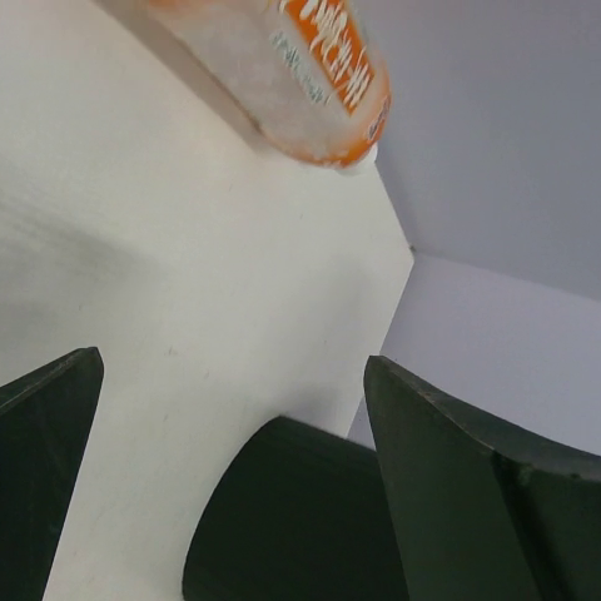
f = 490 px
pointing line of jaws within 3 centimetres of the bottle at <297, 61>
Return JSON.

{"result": false}

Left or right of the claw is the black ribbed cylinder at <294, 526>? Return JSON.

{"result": "right"}

